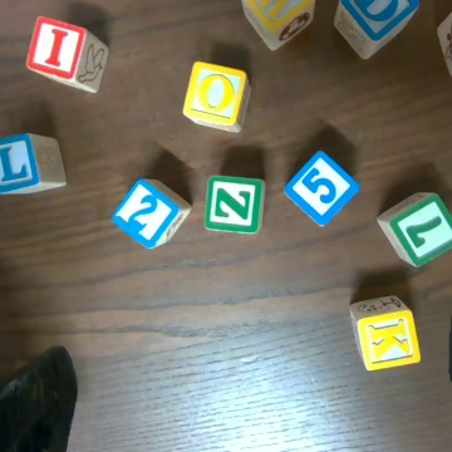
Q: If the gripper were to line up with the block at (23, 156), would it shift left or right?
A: Left, no doubt.
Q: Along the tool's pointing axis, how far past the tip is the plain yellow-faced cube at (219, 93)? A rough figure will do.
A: About 0.16 m, forward only.
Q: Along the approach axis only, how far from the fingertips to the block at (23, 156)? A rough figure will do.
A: About 0.15 m.
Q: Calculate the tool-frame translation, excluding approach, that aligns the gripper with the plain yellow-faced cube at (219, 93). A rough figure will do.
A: It's 0.02 m left and 0.04 m up.
